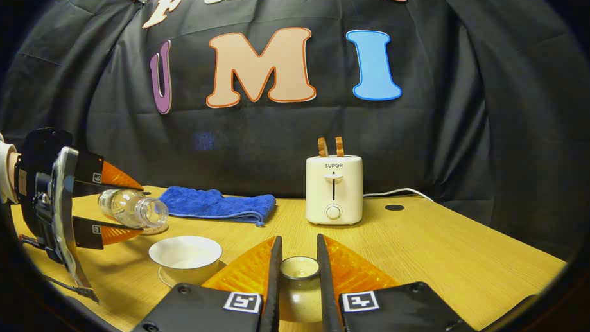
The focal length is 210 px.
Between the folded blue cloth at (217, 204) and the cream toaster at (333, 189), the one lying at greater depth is the folded blue cloth.
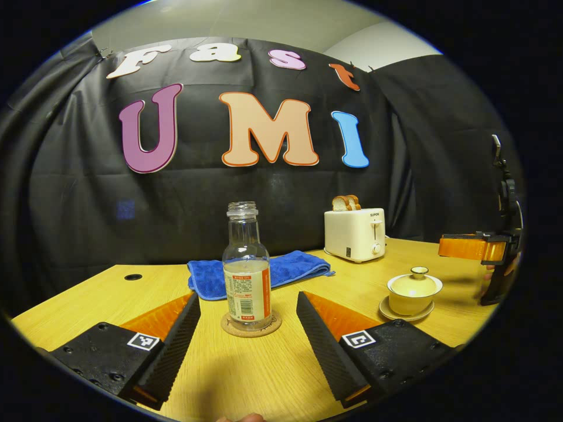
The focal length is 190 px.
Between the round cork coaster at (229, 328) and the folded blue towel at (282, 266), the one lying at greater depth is the folded blue towel.
